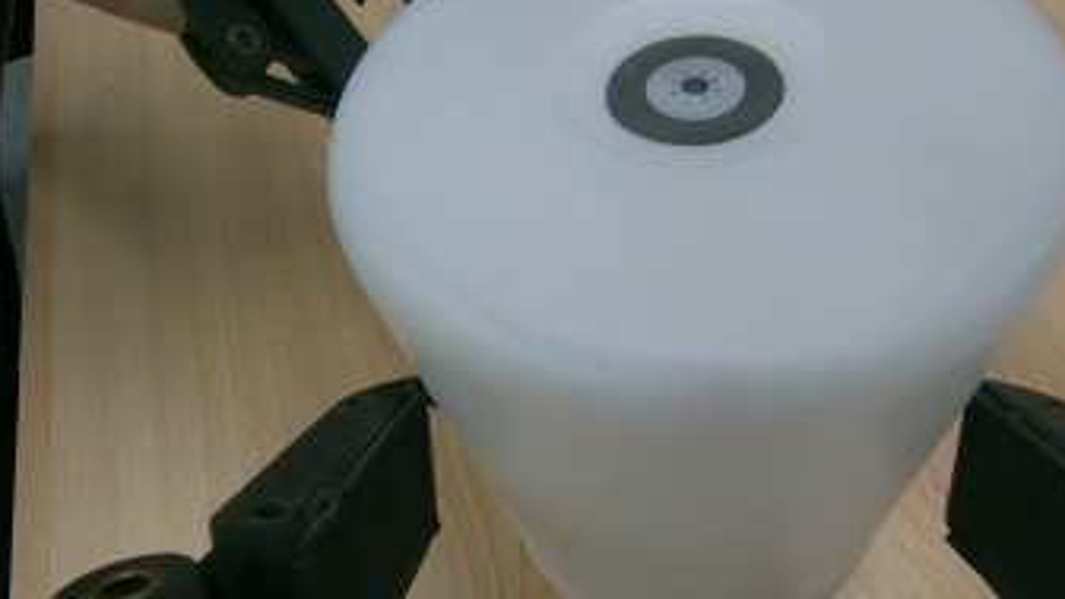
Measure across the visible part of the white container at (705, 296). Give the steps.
Real size ≈ 5.7 cm
Opposite edges: (388, 323), (1015, 323)
Size in the image = 1015 − 388 = 627 px
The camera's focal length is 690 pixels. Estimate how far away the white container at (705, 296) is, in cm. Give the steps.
Depth = focal length × real size ÷ size in the image = 690 × 5.7 ÷ 627 = 6.3 cm
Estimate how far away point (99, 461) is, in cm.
19.6
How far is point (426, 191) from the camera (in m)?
0.07
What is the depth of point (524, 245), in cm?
6.1
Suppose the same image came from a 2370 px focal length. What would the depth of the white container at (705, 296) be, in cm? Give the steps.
Depth = focal length × real size ÷ size in the image = 2370 × 5.7 ÷ 627 = 21.5 cm
